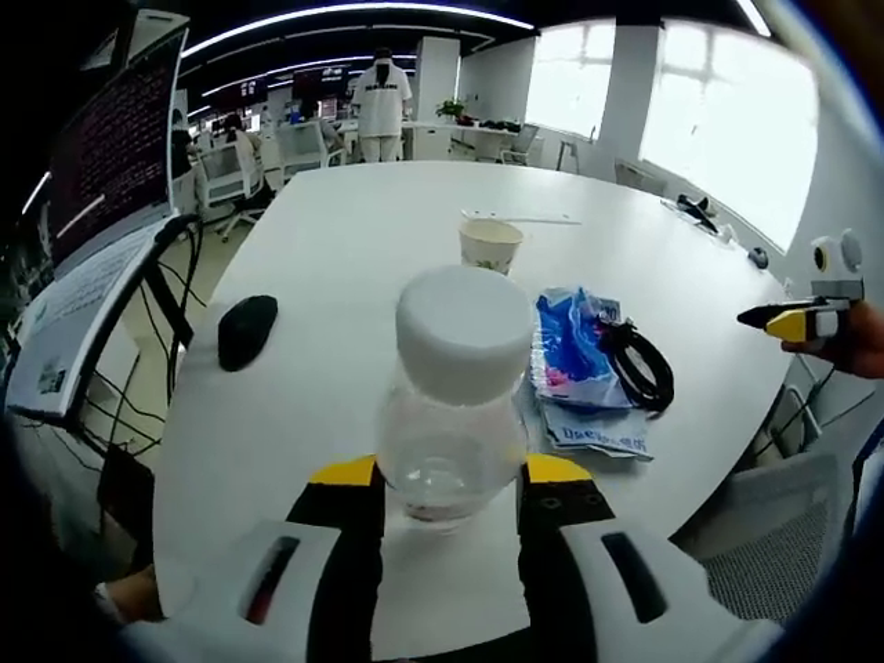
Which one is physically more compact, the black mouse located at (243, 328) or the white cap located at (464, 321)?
white cap
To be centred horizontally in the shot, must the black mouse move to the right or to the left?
right
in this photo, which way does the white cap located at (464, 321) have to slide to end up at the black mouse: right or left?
left
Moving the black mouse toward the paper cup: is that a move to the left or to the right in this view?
right
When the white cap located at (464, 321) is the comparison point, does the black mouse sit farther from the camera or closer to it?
farther
